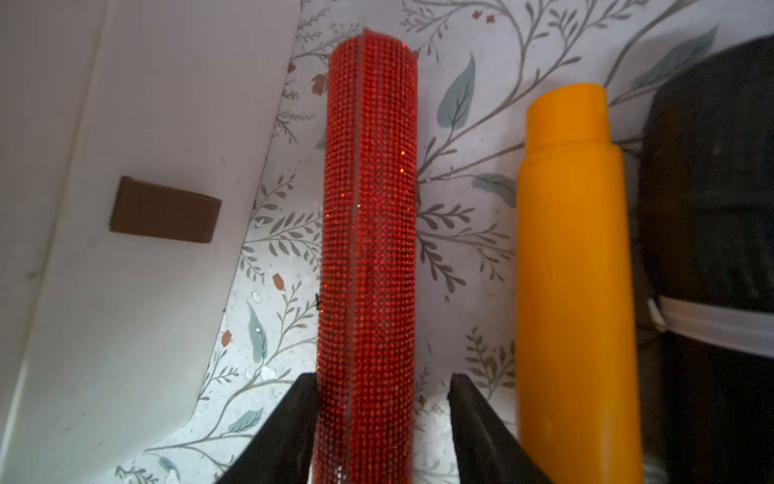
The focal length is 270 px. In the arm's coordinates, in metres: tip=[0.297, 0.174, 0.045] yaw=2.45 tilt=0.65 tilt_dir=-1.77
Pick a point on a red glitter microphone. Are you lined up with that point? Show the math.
Red glitter microphone: pixel (368, 251)
Where the gripper would land if lowered vertically: (385, 391)
Error right in the picture ≈ -0.004 m
Error up in the picture ≈ 0.046 m
Picture right, in the arm's axes = (cos(yaw), sin(yaw)) = (cos(2.45), sin(2.45)) = (-0.770, 0.638)
Picture up, in the arm's axes = (-sin(yaw), cos(yaw)) = (-0.638, -0.770)
Move = error right · picture right + error up · picture up = -0.004 · (-0.770, 0.638) + 0.046 · (-0.638, -0.770) = (-0.026, -0.038) m
Goal = tip + move = (0.297, 0.174) + (-0.026, -0.038) = (0.271, 0.136) m
Distance to move = √((-0.026)² + (-0.038)²) = 0.046 m
Lined up (within 0.02 m)? 0.046 ≥ 0.02, so no
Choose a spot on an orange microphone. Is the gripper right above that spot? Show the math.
Orange microphone: pixel (574, 294)
Where the gripper would land if lowered vertically: (385, 391)
Error right in the picture ≈ 0.059 m
Error up in the picture ≈ 0.033 m
Picture right, in the arm's axes = (cos(yaw), sin(yaw)) = (cos(2.45), sin(2.45)) = (-0.770, 0.638)
Picture up, in the arm's axes = (-sin(yaw), cos(yaw)) = (-0.638, -0.770)
Move = error right · picture right + error up · picture up = 0.059 · (-0.770, 0.638) + 0.033 · (-0.638, -0.770) = (-0.066, 0.012) m
Goal = tip + move = (0.297, 0.174) + (-0.066, 0.012) = (0.231, 0.186) m
Distance to move = √((-0.066)² + 0.012²) = 0.067 m
Lined up (within 0.02 m)? 0.067 ≥ 0.02, so no
